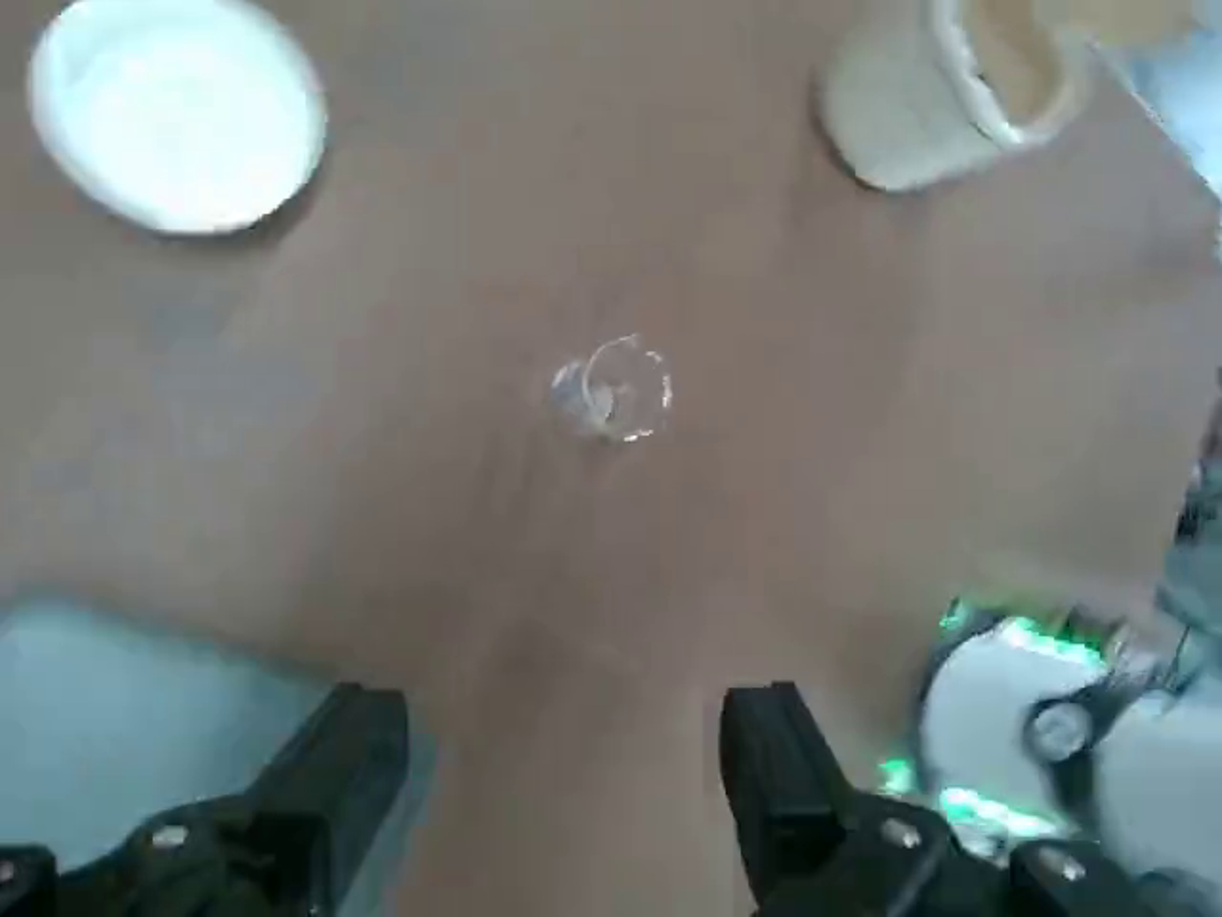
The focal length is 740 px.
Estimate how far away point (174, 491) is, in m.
0.40
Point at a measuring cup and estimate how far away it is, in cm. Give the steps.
Pixel: (613, 390)
Edges: (594, 353), (636, 438)
Size in the image = sqrt((636 - 594)**2 + (438 - 353)**2) = 95 px
Actual size ~ 6.6 cm
Distance = focal length * actual size / size in the image = 740 * 6.6 / 95 = 51.4 cm
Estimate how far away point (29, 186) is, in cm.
37.1
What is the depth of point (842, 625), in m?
0.60
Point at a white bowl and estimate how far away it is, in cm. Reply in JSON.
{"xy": [178, 115], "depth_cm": 38.3}
